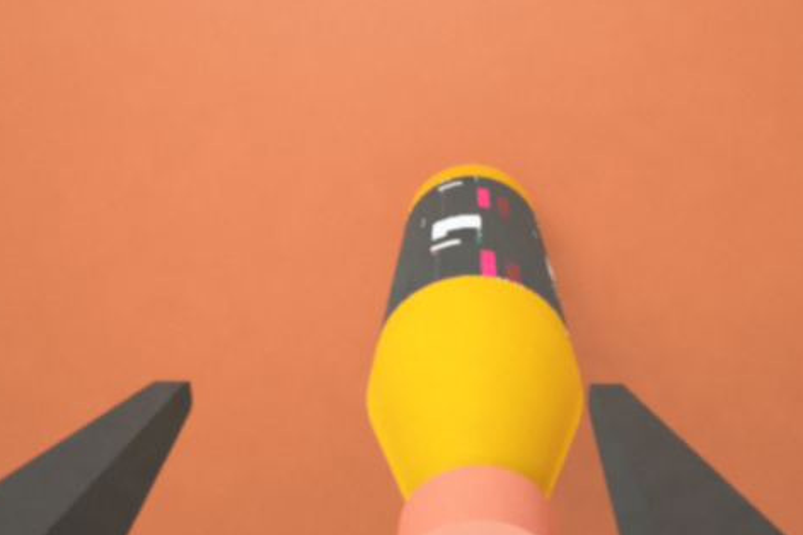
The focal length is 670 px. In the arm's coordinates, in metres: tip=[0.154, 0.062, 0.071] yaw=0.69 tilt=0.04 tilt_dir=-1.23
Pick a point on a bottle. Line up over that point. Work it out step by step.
Bottle: at (474, 402)
Going straight down, the gripper lands at: (431, 165)
Error right in the picture ≈ 0.016 m
Error up in the picture ≈ -0.009 m
Picture right, in the arm's axes = (cos(yaw), sin(yaw)) = (cos(0.69), sin(0.69)) = (0.771, 0.637)
Picture up, in the arm's axes = (-sin(yaw), cos(yaw)) = (-0.637, 0.771)
Move = error right × picture right + error up × picture up = 0.016 × (0.771, 0.637) + (-0.009) × (-0.637, 0.771) = (0.018, 0.003) m
Target = tip + move = (0.154, 0.062) + (0.018, 0.003) = (0.172, 0.065) m
Distance to move = √(0.018² + 0.003²) = 0.018 m
Lined up already (within 0.02 m)? 0.018 < 0.02, so yes
